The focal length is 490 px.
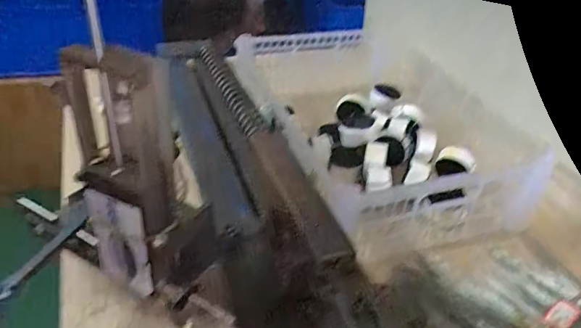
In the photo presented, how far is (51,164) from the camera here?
1.542 ft

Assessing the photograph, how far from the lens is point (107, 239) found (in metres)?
0.390

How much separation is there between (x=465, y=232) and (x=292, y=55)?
0.365 metres

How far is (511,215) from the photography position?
574 millimetres

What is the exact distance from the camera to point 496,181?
1.782 ft

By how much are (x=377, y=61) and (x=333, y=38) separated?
0.093 metres

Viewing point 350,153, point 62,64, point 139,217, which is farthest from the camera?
point 350,153

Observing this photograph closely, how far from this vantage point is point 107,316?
1.549 feet

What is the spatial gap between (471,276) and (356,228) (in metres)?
0.188

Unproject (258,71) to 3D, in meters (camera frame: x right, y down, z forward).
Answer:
(-0.049, -0.143, 0.760)

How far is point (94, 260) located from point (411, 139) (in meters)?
0.420

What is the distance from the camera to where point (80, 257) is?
461 mm

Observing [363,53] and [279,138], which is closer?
[279,138]

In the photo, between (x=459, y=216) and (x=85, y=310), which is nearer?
(x=85, y=310)

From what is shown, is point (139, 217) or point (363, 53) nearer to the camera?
point (139, 217)

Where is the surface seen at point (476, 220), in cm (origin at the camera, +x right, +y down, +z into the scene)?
(21.3, 6.4, 56.1)

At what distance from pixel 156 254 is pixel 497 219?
393 millimetres

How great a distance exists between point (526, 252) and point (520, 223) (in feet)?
0.127

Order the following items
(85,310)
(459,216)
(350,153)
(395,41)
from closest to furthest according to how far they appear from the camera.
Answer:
(85,310)
(459,216)
(350,153)
(395,41)

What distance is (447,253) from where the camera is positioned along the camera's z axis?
0.575m

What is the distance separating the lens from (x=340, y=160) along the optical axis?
0.631 meters

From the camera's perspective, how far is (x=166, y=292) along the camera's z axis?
0.414 m

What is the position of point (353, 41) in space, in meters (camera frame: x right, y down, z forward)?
(0.101, -0.194, 0.781)
